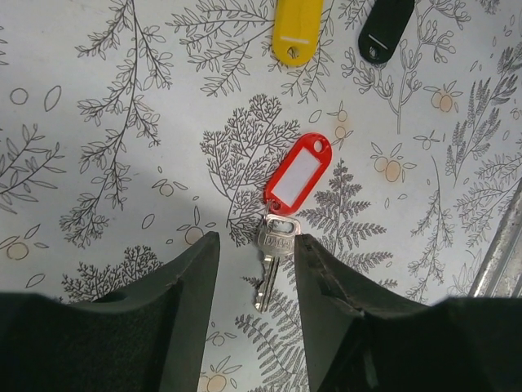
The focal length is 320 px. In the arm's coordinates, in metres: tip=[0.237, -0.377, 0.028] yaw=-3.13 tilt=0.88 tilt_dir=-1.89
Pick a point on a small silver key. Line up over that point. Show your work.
Small silver key: at (271, 260)
Going straight down, the gripper lands at: (245, 235)
Offset right in the image ≈ 0.014 m
Offset up in the image ≈ -0.014 m
Image right, in the arm's axes = (cos(yaw), sin(yaw)) = (cos(-3.13), sin(-3.13)) = (-1.000, -0.012)
Image up, in the arm's axes = (-sin(yaw), cos(yaw)) = (0.012, -1.000)
Move = offset right * image right + offset up * image up = 0.014 * (-1.000, -0.012) + (-0.014) * (0.012, -1.000) = (-0.014, 0.014) m
New position = tip + move = (0.237, -0.377) + (-0.014, 0.014) = (0.223, -0.363) m
Distance to move = sqrt((-0.014)^2 + 0.014^2) = 0.01980 m
Lined up before the move (within 0.02 m)? 0.01980 < 0.02, so yes
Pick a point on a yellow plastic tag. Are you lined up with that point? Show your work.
Yellow plastic tag: at (298, 28)
Going straight down, the gripper lands at: (245, 235)
Offset right in the image ≈ 0.022 m
Offset up in the image ≈ 0.102 m
Image right, in the arm's axes = (cos(yaw), sin(yaw)) = (cos(-3.13), sin(-3.13)) = (-1.000, -0.012)
Image up, in the arm's axes = (-sin(yaw), cos(yaw)) = (0.012, -1.000)
Move = offset right * image right + offset up * image up = 0.022 * (-1.000, -0.012) + 0.102 * (0.012, -1.000) = (-0.021, -0.102) m
New position = tip + move = (0.237, -0.377) + (-0.021, -0.102) = (0.216, -0.479) m
Distance to move = sqrt((-0.021)^2 + (-0.102)^2) = 0.104 m
Lined up (within 0.02 m)? 0.104 >= 0.02, so no
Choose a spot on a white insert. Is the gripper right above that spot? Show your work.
White insert: at (298, 173)
Going straight down, the gripper lands at: (245, 235)
Offset right in the image ≈ 0.027 m
Offset up in the image ≈ 0.032 m
Image right, in the arm's axes = (cos(yaw), sin(yaw)) = (cos(-3.13), sin(-3.13)) = (-1.000, -0.012)
Image up, in the arm's axes = (-sin(yaw), cos(yaw)) = (0.012, -1.000)
Move = offset right * image right + offset up * image up = 0.027 * (-1.000, -0.012) + 0.032 * (0.012, -1.000) = (-0.027, -0.032) m
New position = tip + move = (0.237, -0.377) + (-0.027, -0.032) = (0.210, -0.409) m
Distance to move = sqrt((-0.027)^2 + (-0.032)^2) = 0.042 m
Lined up (within 0.02 m)? 0.042 >= 0.02, so no
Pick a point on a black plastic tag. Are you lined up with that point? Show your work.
Black plastic tag: at (385, 28)
Going straight down, the gripper lands at: (245, 235)
Offset right in the image ≈ 0.076 m
Offset up in the image ≈ 0.111 m
Image right, in the arm's axes = (cos(yaw), sin(yaw)) = (cos(-3.13), sin(-3.13)) = (-1.000, -0.012)
Image up, in the arm's axes = (-sin(yaw), cos(yaw)) = (0.012, -1.000)
Move = offset right * image right + offset up * image up = 0.076 * (-1.000, -0.012) + 0.111 * (0.012, -1.000) = (-0.075, -0.112) m
New position = tip + move = (0.237, -0.377) + (-0.075, -0.112) = (0.162, -0.489) m
Distance to move = sqrt((-0.075)^2 + (-0.112)^2) = 0.135 m
Lined up (within 0.02 m)? 0.135 >= 0.02, so no
